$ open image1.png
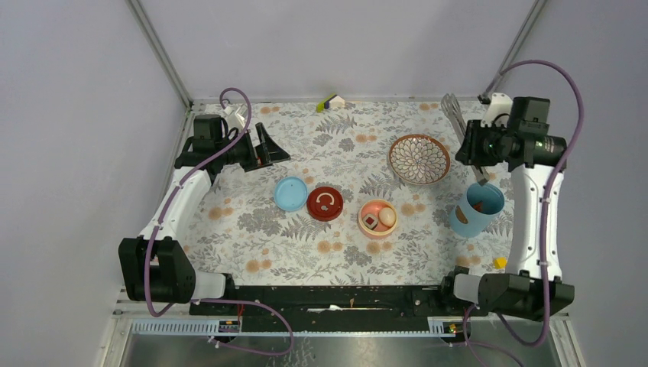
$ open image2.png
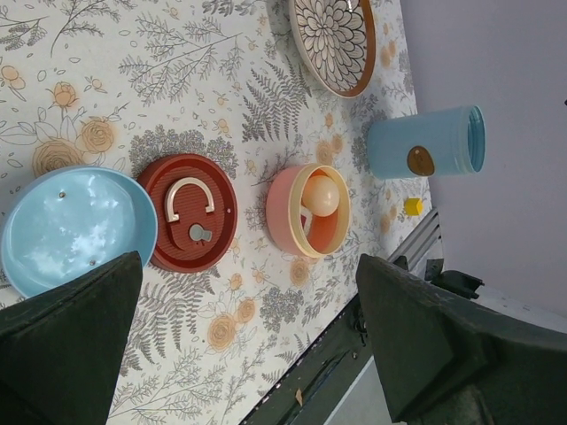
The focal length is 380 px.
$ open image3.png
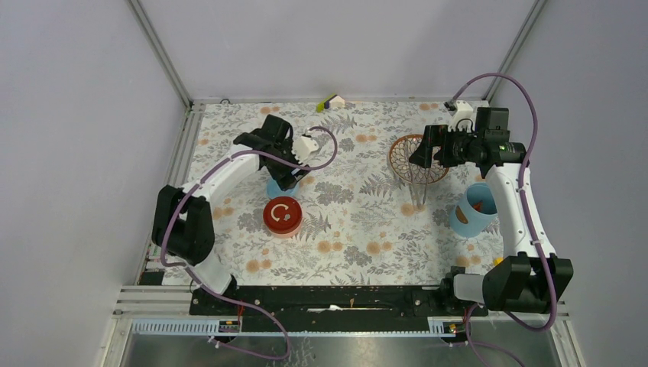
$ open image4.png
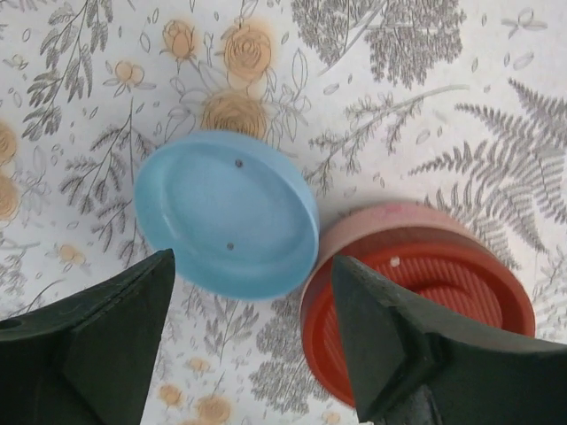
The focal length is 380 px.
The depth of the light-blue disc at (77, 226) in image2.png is 0.282m.
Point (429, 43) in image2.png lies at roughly 0.790m from the camera.
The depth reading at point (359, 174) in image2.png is 0.641m.
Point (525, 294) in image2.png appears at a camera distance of 0.882m.
